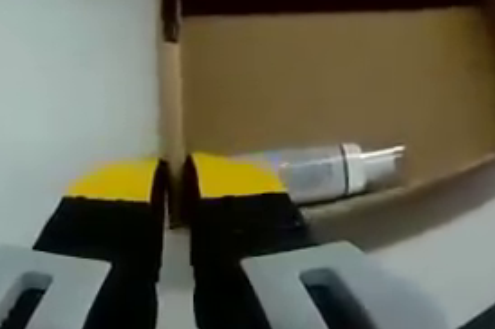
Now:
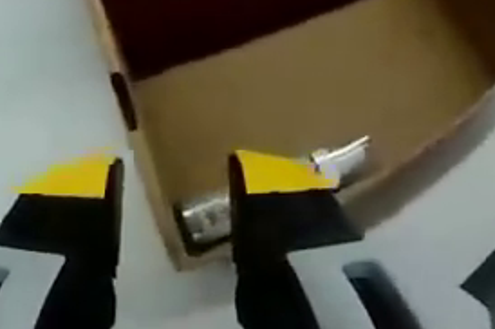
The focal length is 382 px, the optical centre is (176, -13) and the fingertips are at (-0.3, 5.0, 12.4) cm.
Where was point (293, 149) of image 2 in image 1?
[327, 135]
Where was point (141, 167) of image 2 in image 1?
[167, 90]
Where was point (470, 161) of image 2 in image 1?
[485, 211]
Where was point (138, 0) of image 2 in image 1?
out of view
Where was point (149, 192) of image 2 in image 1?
[164, 116]
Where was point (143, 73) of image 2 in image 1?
[191, 10]
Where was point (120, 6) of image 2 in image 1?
out of view
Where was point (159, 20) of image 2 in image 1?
out of view
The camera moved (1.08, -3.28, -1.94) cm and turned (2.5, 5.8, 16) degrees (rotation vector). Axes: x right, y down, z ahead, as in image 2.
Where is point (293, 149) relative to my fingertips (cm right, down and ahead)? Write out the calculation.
Match in image 1: (327, 135)
Lens distortion: too large to triangulate
Depth by eye ~ 22.2 cm
Right of the camera ~ 7.5 cm
Down from the camera ~ 10.4 cm
Offset = (right, down, depth) - fingertips = (7.5, 10.4, 22.2) - (-0.3, 5.0, 12.4) = (7.8, 5.4, 9.8) cm
Between the fingers? no
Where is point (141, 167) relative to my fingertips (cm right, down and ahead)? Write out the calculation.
Match in image 1: (167, 90)
Lens distortion: too large to triangulate
Depth by eye ~ 14.2 cm
Right of the camera ~ -1.4 cm
Down from the camera ~ 7.3 cm
Offset = (right, down, depth) - fingertips = (-1.4, 7.3, 14.2) - (-0.3, 5.0, 12.4) = (-1.1, 2.3, 1.8) cm
Between the fingers? no
